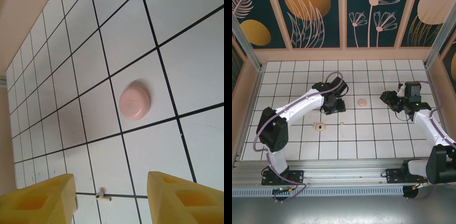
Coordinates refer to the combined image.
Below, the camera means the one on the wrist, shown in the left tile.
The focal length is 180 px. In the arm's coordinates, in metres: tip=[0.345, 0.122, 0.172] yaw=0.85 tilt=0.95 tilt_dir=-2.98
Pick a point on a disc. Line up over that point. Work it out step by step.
Disc: pixel (134, 103)
Going straight down, the gripper lands at: (218, 151)
Offset right in the picture ~ -0.097 m
Offset up in the picture ~ 0.062 m
Picture right, in the arm's axes = (cos(yaw), sin(yaw)) = (cos(0.85), sin(0.85)) = (0.660, 0.751)
Picture up, in the arm's axes = (-sin(yaw), cos(yaw)) = (-0.751, 0.660)
Move = offset right * picture right + offset up * picture up = -0.097 * (0.660, 0.751) + 0.062 * (-0.751, 0.660) = (-0.111, -0.032) m
Target = tip + move = (0.345, 0.122) + (-0.111, -0.032) = (0.234, 0.090) m
Length of the move = sqrt((-0.111)**2 + (-0.032)**2) = 0.116 m
Lined up already (within 0.02 m)? 0.116 >= 0.02, so no
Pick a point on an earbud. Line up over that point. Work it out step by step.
Earbud: pixel (102, 197)
Going straight down, the gripper lands at: (218, 151)
Offset right in the picture ~ -0.194 m
Offset up in the picture ~ -0.099 m
Picture right, in the arm's axes = (cos(yaw), sin(yaw)) = (cos(0.85), sin(0.85)) = (0.660, 0.751)
Picture up, in the arm's axes = (-sin(yaw), cos(yaw)) = (-0.751, 0.660)
Move = offset right * picture right + offset up * picture up = -0.194 * (0.660, 0.751) + (-0.099) * (-0.751, 0.660) = (-0.054, -0.211) m
Target = tip + move = (0.345, 0.122) + (-0.054, -0.211) = (0.291, -0.089) m
Length of the move = sqrt((-0.054)**2 + (-0.211)**2) = 0.218 m
Lined up already (within 0.02 m)? 0.218 >= 0.02, so no
